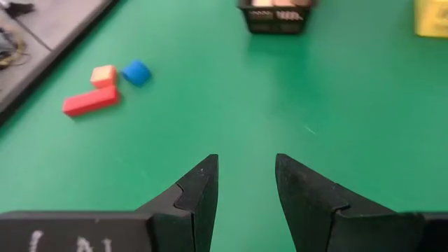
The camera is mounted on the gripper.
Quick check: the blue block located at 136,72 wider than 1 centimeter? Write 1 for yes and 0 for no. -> 1
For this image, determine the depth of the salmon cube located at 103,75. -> 34.2 centimeters
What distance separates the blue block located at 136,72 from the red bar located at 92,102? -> 7.5 centimeters
